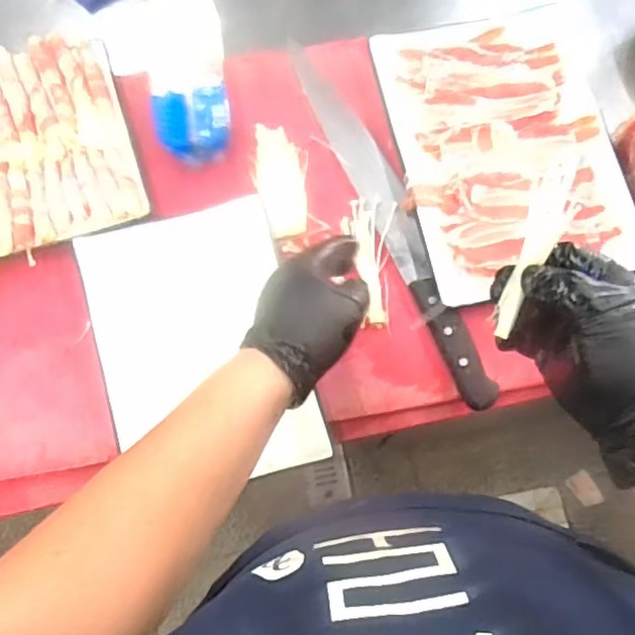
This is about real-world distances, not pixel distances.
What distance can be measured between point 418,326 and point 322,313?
0.583 ft

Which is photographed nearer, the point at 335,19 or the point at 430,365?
the point at 430,365

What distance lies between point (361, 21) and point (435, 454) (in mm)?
877

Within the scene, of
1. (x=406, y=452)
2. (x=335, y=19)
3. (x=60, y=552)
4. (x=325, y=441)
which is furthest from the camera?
(x=406, y=452)

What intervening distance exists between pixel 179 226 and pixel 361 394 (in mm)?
234

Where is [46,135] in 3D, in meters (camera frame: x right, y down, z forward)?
(-0.259, -0.170, 0.613)

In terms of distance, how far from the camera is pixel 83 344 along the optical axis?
1.893ft

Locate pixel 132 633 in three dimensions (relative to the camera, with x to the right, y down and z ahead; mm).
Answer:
(-99, 169, 311)

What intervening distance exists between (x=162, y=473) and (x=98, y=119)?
40.8 cm

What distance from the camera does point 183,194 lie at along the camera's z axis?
613 mm

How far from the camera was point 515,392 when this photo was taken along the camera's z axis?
0.570 meters

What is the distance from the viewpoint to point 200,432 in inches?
14.20

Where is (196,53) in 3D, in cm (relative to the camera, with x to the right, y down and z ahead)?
(-11.9, -25.4, 63.9)

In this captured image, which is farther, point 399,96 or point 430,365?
point 399,96

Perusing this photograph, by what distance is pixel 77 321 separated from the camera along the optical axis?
22.85 inches

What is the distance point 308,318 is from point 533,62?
16.27 inches

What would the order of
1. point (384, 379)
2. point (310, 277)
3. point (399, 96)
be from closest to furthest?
1. point (310, 277)
2. point (384, 379)
3. point (399, 96)

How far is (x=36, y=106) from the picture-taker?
24.55 inches

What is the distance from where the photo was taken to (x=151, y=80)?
0.623 m

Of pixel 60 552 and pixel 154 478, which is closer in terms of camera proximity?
pixel 60 552

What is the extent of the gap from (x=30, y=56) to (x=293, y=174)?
0.283 meters

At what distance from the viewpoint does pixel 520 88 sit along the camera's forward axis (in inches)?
25.39

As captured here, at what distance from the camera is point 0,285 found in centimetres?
56.9
